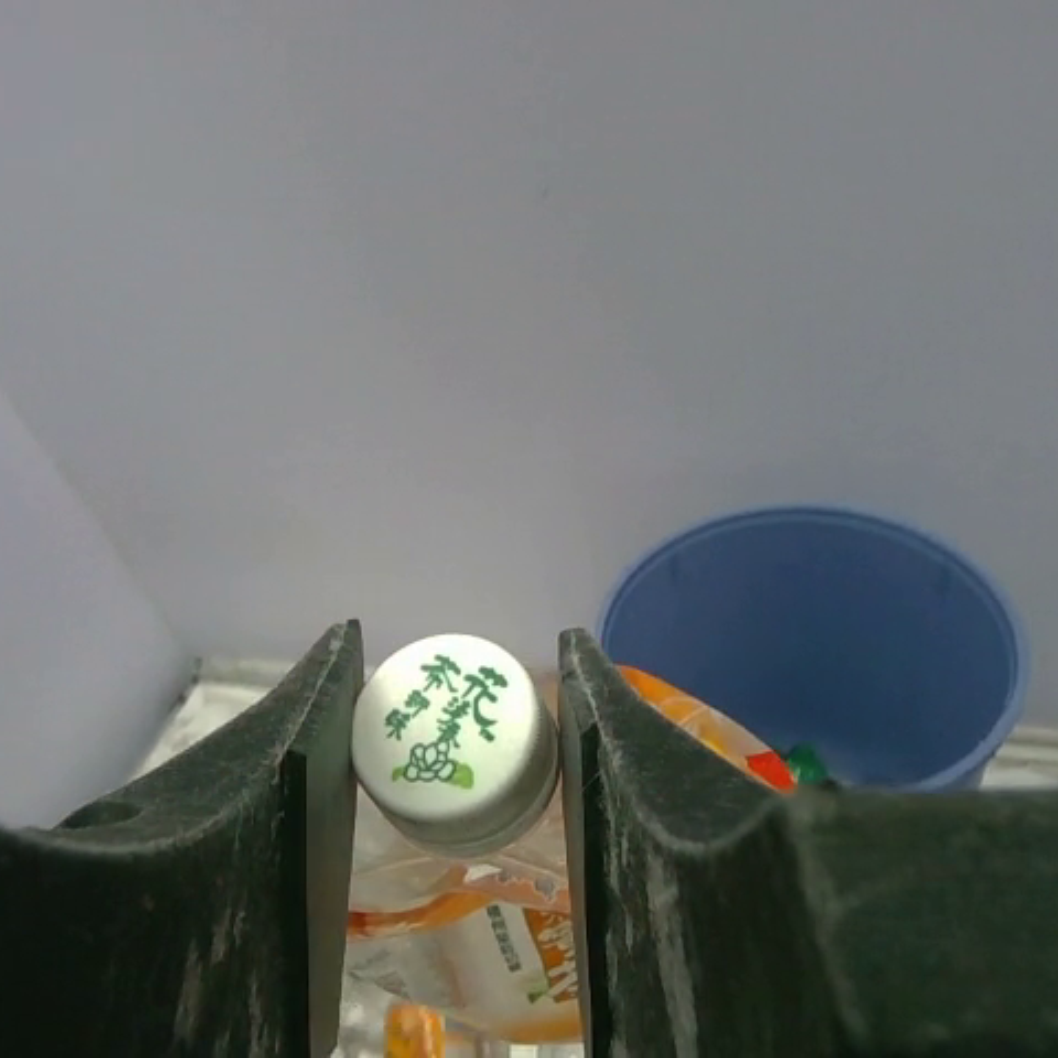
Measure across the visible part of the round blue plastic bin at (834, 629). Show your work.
Actual size ≈ 23.8 cm
Opposite edges: (661, 547), (1014, 723)
Apparent size = √((1014 − 661)² + (723 − 547)²) = 394 px
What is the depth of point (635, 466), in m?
0.684
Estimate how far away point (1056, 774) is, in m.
0.700
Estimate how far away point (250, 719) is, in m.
0.102
